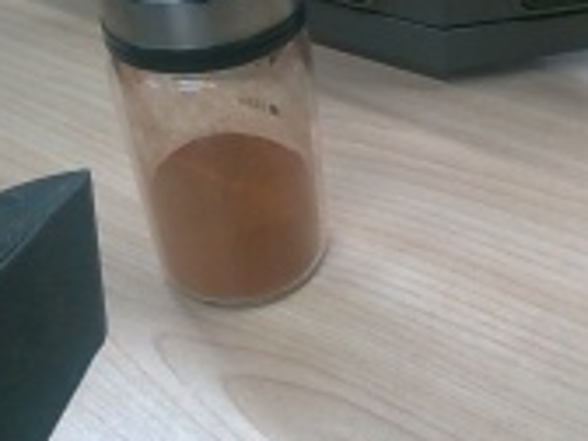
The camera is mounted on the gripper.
### Please report how much more distance separates the camera from the surface at (530, 89) than from the surface at (211, 148).
138 millimetres.

### i need the depth for the black-lidded spice jar at (215, 110)
237 millimetres.

### Find the distance between the surface at (400, 260) and the camera.
302 millimetres.

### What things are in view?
A clear jar of brown powder, a light wooden surface, a dark angular piece at the left and a black object at the top right.

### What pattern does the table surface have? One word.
Woodgrain

### From the camera's point of view, is the surface at (421, 432) more than 120 millimetres away? Answer yes or no.
Yes.

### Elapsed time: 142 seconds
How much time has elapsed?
142 seconds have elapsed.

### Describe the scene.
A clear jar of brown powder with a silver and black lid stands on a light wooden surface. A dark angular piece enters from the left edge, and part of a black object is visible at the top right.

